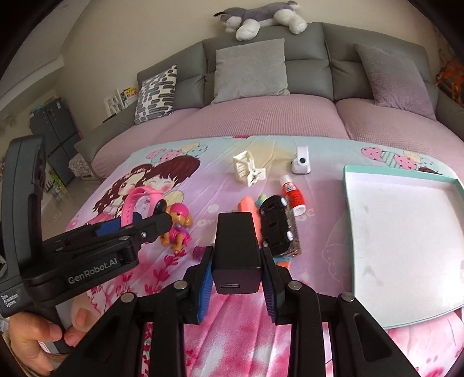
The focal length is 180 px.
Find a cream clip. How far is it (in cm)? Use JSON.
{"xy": [246, 168], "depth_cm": 27.7}
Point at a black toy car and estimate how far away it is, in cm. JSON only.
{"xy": [275, 223], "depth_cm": 19.0}
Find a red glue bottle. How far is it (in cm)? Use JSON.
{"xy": [293, 194], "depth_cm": 24.5}
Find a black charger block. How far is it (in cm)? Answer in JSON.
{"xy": [236, 246], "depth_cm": 10.9}
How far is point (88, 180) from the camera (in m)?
2.060
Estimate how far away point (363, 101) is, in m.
0.554
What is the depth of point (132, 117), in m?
1.204
